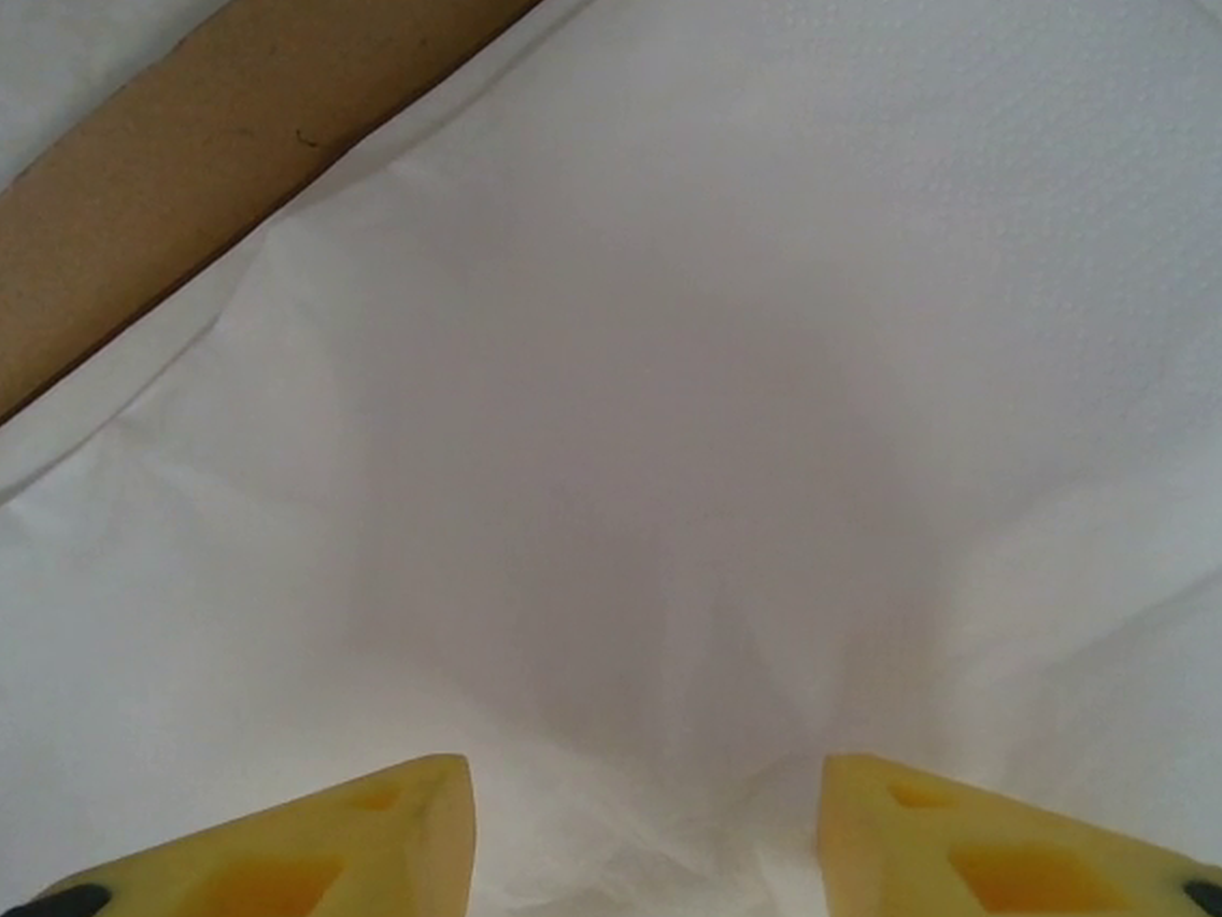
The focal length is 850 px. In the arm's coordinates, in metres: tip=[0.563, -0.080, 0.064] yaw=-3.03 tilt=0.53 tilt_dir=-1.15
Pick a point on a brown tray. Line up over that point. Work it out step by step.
Brown tray: pixel (233, 125)
Going straight down, the gripper lands at: (654, 782)
Error right in the picture ≈ -0.051 m
Error up in the picture ≈ 0.080 m
Picture right, in the arm's axes = (cos(yaw), sin(yaw)) = (cos(-3.03), sin(-3.03)) = (-0.994, -0.111)
Picture up, in the arm's axes = (-sin(yaw), cos(yaw)) = (0.111, -0.994)
Move = error right * picture right + error up * picture up = -0.051 * (-0.994, -0.111) + 0.080 * (0.111, -0.994) = (0.060, -0.074) m
Target = tip + move = (0.563, -0.080) + (0.060, -0.074) = (0.623, -0.154) m
Distance to move = sqrt(0.060^2 + (-0.074)^2) = 0.095 m
Lined up already (within 0.02 m)? 0.095 >= 0.02, so no
